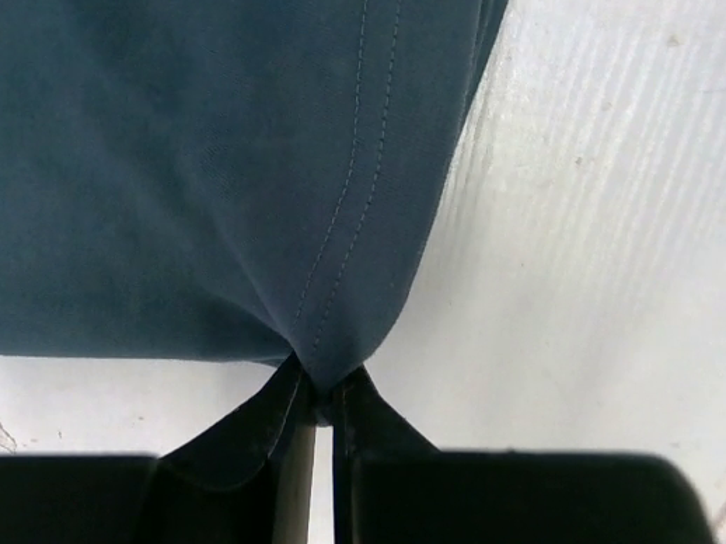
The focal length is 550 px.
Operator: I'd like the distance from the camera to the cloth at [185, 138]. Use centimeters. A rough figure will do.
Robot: 13 centimeters
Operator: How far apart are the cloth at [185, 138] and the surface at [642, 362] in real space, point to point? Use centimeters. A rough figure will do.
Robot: 16 centimeters
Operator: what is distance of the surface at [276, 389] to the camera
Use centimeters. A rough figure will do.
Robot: 11 centimeters
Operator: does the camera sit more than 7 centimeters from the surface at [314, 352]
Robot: yes
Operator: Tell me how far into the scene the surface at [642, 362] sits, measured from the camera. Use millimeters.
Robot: 190 millimeters
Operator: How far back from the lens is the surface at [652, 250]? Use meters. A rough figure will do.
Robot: 0.17 meters
